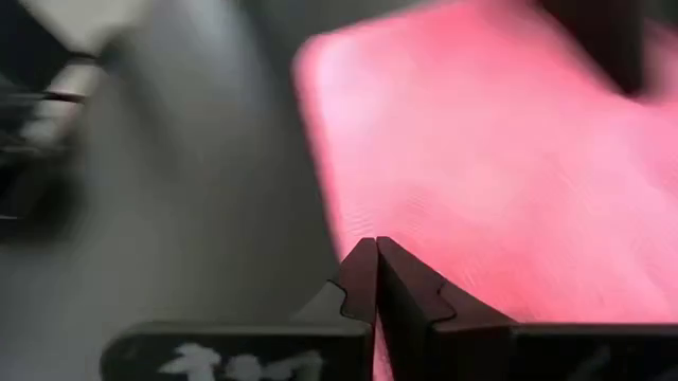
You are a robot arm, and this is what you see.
<question>Farther one, point column 405, row 147 or point column 242, row 197?</question>
<answer>Point column 242, row 197 is the farther one.</answer>
<question>Check whether the distance from the camera to point column 566, row 109 exceeds 50 mm. Reply YES or NO.</question>
<answer>YES</answer>
<question>Given point column 636, row 181 and point column 486, row 112, return the one closer to the camera.</question>
<answer>Point column 636, row 181 sits closer.</answer>
<question>Distance from point column 636, row 181 to point column 340, row 256?</question>
<answer>Approximately 97 mm.</answer>
<question>Estimate the distance between the camera and point column 340, row 256.</question>
<answer>Estimated at 129 mm.</answer>
<question>What's the distance from my viewpoint to point column 531, row 156?</question>
<answer>116 mm.</answer>
